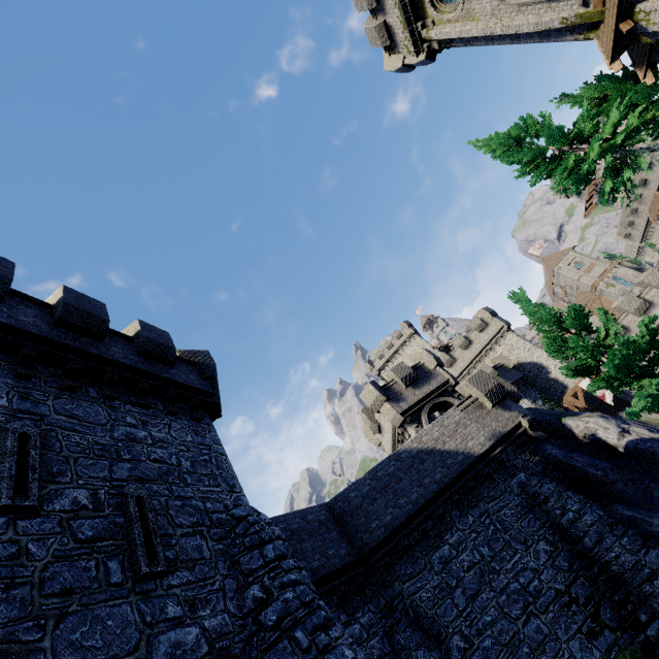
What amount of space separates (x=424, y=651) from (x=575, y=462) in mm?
9850

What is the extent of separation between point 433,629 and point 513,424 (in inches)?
371

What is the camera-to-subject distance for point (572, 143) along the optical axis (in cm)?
1939

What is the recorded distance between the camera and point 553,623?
1148 cm

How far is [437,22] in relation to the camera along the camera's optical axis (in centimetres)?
1911

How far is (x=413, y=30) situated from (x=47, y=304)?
24.4 meters

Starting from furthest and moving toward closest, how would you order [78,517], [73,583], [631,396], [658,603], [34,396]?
[631,396] > [658,603] > [34,396] > [78,517] > [73,583]

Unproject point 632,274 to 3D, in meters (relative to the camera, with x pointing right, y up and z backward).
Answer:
(60.19, 10.72, -65.43)

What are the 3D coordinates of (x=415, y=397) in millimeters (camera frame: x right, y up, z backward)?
(6034, -4839, -23223)

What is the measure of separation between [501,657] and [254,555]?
987 centimetres

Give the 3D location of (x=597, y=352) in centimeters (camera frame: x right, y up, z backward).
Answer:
(1170, -102, -1437)

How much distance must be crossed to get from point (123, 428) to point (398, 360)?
54.5 meters

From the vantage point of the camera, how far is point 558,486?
14202mm

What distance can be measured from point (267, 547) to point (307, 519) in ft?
18.0

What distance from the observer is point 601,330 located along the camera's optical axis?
1370 centimetres

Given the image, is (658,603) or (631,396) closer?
(658,603)

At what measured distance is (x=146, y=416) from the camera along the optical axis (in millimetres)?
9860

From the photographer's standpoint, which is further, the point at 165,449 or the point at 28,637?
the point at 165,449

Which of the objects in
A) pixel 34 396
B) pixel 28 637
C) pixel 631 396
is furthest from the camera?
pixel 631 396

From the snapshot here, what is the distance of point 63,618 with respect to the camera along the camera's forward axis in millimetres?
4816

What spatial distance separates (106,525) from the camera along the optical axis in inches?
251

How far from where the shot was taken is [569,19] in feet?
47.1

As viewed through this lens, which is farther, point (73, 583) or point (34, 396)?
point (34, 396)
